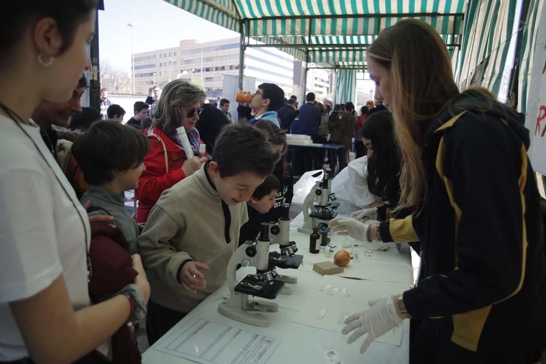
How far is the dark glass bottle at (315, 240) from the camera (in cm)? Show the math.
Endpoints: (314, 227), (314, 253)
Actual size ~ 14.3 cm
Apparent size = 253 - 227 = 26 px
Focal length ~ 370 px
Depth = focal length * actual size / apparent size = 370 * 14.3 / 26 = 203.5 cm
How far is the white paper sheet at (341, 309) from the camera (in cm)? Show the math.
Endpoints: (299, 309), (402, 333)
Actual size ~ 37.5 cm
Apparent size = sqrt((402 - 299)**2 + (333 - 309)**2) = 106 px
Depth = focal length * actual size / apparent size = 370 * 37.5 / 106 = 130.9 cm
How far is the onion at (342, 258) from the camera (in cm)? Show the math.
Endpoints: (333, 258), (351, 258)
Actual size ~ 8.9 cm
Apparent size = 351 - 333 = 18 px
Depth = focal length * actual size / apparent size = 370 * 8.9 / 18 = 182.9 cm
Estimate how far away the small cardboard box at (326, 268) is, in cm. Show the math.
Endpoints: (312, 269), (343, 268)
Actual size ~ 14.5 cm
Apparent size = sqrt((343 - 312)**2 + (269 - 268)**2) = 31 px
Depth = focal length * actual size / apparent size = 370 * 14.5 / 31 = 173.1 cm
